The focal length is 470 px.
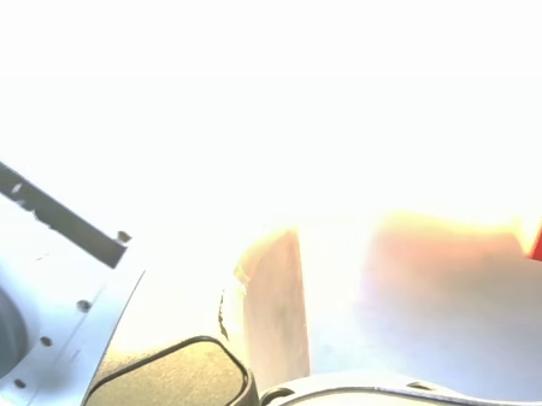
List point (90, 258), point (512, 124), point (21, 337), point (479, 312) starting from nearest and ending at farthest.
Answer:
point (512, 124) < point (479, 312) < point (90, 258) < point (21, 337)

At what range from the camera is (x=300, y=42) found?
20.2 cm

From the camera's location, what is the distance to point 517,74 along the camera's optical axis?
0.608ft

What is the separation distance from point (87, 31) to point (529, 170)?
0.207m

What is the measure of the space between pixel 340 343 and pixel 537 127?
0.458 ft

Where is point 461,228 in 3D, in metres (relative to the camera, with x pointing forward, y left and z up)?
(0.203, -0.085, -0.011)

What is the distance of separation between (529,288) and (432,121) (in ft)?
0.288

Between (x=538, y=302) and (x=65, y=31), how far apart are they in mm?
251

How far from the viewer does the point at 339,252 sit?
0.232 m

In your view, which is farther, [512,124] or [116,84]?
[116,84]

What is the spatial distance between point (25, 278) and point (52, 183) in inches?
3.00

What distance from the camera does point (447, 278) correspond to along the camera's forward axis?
21.3 centimetres

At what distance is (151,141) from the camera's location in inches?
9.40

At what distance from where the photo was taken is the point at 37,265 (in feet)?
0.959

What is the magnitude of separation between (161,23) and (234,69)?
0.037 meters

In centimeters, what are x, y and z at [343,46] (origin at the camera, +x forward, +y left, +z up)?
(19.9, -3.1, 6.5)

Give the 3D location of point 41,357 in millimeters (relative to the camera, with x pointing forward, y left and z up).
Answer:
(329, 160, -108)

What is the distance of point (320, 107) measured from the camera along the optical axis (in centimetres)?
21.1

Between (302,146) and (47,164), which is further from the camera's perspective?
(47,164)

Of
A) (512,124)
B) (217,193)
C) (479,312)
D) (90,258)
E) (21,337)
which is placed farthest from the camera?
(21,337)

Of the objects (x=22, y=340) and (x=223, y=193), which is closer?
(x=223, y=193)

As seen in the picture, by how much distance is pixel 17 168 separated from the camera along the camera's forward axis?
0.265 m

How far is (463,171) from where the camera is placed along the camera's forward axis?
206 mm
